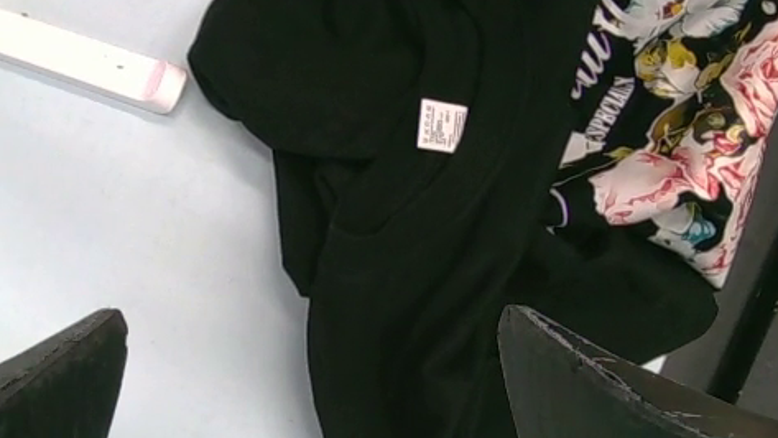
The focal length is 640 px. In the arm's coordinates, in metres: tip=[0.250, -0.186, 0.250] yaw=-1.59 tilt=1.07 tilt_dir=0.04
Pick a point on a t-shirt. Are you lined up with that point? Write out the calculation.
T-shirt: pixel (444, 260)
Where the gripper would land if lowered vertically: (358, 346)
Gap right in the picture ~ 0.047 m
Gap up in the picture ~ 0.045 m
Picture right, in the arm's axes = (cos(yaw), sin(yaw)) = (cos(-1.59), sin(-1.59)) = (-0.019, -1.000)
Picture up, in the arm's axes = (-sin(yaw), cos(yaw)) = (1.000, -0.019)
Move = gap right * picture right + gap up * picture up = 0.047 * (-0.019, -1.000) + 0.045 * (1.000, -0.019) = (0.044, -0.048) m
Goal = tip + move = (0.250, -0.186) + (0.044, -0.048) = (0.294, -0.234) m
Length of the move = sqrt(0.044**2 + (-0.048)**2) = 0.065 m
Lined up (within 0.02 m)? 0.065 >= 0.02, so no
